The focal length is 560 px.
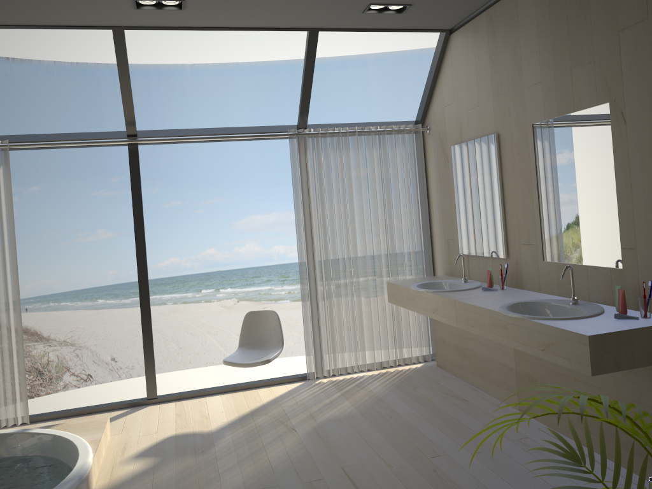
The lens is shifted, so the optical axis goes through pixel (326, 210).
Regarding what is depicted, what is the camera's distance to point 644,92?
269cm

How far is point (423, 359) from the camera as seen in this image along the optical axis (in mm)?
4888

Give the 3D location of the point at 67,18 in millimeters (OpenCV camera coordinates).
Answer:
(-1644, -1226, 3588)

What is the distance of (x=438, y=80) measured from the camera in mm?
4723

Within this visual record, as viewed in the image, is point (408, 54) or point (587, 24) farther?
point (408, 54)

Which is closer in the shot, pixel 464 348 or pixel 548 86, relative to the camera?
pixel 548 86

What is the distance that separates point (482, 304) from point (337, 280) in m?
1.60

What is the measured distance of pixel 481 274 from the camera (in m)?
4.29

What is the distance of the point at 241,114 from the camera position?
14833 millimetres

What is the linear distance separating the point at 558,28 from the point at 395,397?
2.71 metres

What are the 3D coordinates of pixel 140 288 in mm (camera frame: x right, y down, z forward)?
(-1460, 609, 4433)

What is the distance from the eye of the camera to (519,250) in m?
3.77

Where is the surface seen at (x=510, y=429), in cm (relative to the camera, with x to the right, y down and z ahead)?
(111, 132, 340)

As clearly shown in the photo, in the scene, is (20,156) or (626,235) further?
(20,156)

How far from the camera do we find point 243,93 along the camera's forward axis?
14.8m

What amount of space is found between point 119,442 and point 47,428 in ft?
1.60

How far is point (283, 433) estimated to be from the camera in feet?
11.8

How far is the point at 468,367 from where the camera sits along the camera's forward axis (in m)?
4.31

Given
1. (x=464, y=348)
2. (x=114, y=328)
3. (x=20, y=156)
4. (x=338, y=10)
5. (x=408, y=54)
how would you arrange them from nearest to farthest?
(x=338, y=10), (x=464, y=348), (x=20, y=156), (x=114, y=328), (x=408, y=54)

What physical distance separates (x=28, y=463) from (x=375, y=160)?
3.31 meters

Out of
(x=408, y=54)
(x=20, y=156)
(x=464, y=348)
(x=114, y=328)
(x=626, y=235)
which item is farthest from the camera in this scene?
(x=408, y=54)

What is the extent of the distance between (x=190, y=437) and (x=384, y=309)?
1.90m

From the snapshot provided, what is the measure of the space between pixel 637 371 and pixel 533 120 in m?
1.59
